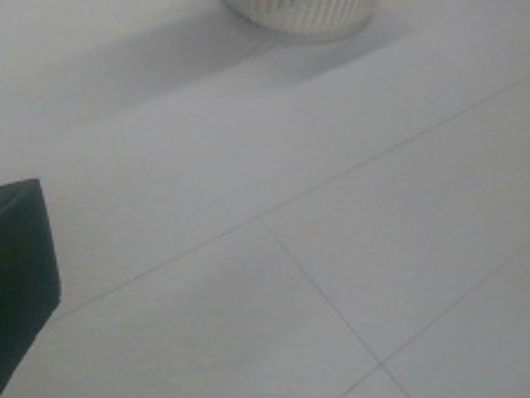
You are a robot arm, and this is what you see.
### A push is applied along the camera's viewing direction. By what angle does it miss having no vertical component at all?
About 51°.

